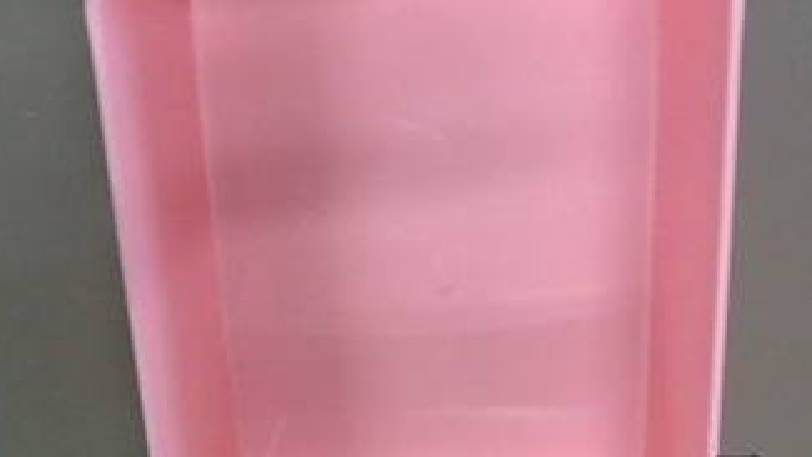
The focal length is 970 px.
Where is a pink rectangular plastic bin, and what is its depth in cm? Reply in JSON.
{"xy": [423, 193], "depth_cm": 47.9}
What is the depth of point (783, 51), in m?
0.467
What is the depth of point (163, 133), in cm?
41.7
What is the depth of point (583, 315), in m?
0.502
